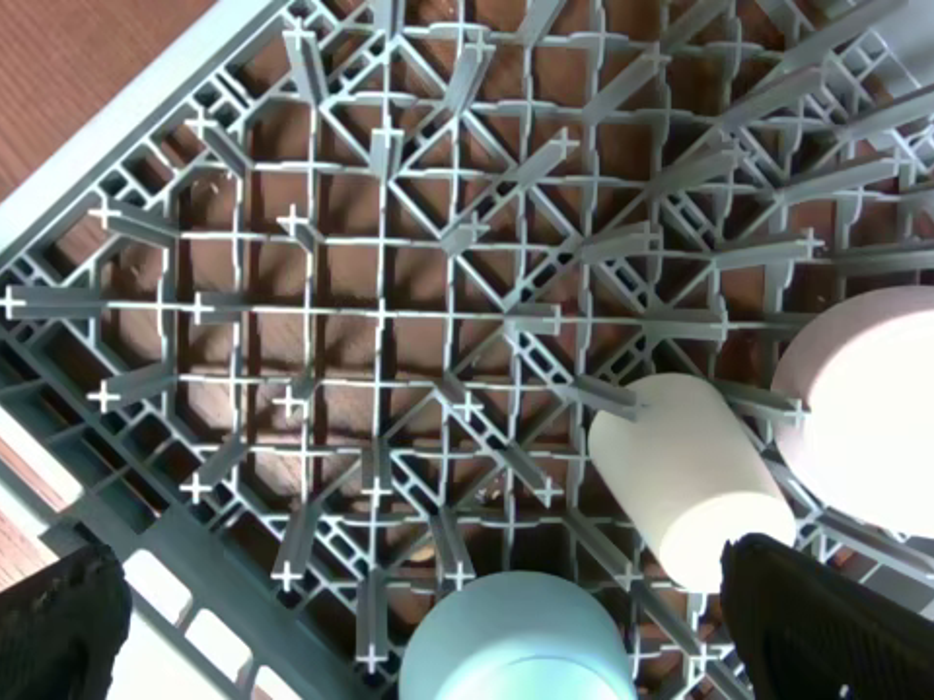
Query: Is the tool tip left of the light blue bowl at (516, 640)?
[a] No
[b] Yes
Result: [b]
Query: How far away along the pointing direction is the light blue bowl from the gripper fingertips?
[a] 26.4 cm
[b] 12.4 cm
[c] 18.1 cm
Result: [b]
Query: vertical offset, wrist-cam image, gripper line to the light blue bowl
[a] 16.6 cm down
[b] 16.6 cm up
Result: [a]
